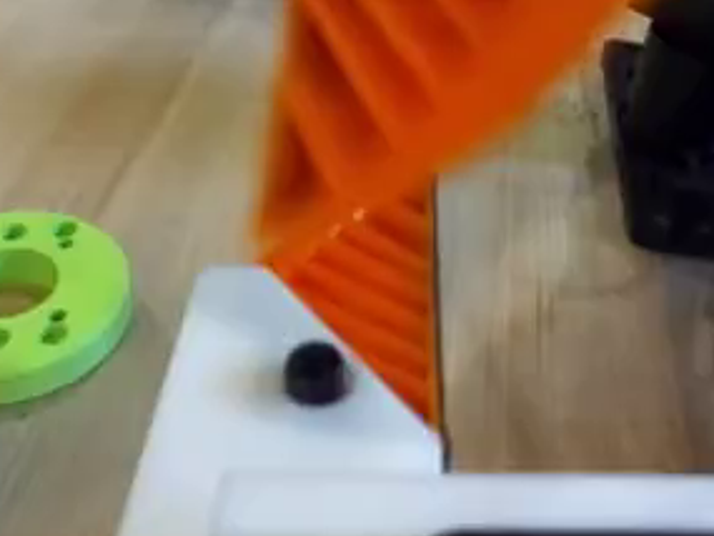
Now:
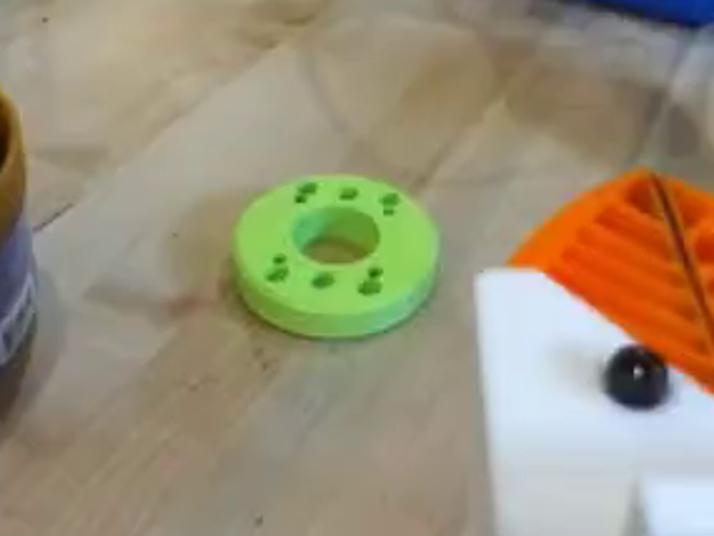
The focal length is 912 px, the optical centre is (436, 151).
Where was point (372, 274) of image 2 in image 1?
[54, 318]
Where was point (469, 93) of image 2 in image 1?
[144, 95]
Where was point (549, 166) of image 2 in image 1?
[242, 160]
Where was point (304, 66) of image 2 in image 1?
out of view
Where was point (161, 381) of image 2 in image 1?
out of view
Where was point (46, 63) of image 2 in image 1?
out of view
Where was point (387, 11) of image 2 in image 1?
[35, 17]
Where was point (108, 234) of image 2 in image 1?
out of view
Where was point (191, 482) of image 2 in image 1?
out of view
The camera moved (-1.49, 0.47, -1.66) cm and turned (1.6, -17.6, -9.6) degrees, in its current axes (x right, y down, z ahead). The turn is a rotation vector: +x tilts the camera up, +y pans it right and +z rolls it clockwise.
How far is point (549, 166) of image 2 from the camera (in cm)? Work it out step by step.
In image 1: (242, 160)
Lens distortion: small
Corrected for the turn = (242, 160) rotated by (-1.6, 17.6, 9.6) degrees = (523, 177)
Disparity in x = 523 − 549 = -26 px
Pixels from centre = 523 − 436 = 87 px
Depth = (focal length × move right − pixels from centre × move ahead) ÷ disparity = (912 × (-1.49) − 87 × (-1.66)) ÷ (-26) = (-1358.88 − (-144.42)) ÷ (-26) = -1214.46 ÷ (-26) = 46.7 cm
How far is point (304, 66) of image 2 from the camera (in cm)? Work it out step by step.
In image 1: out of view, so can't triangulate
Estimated depth ≈ 53.7 cm
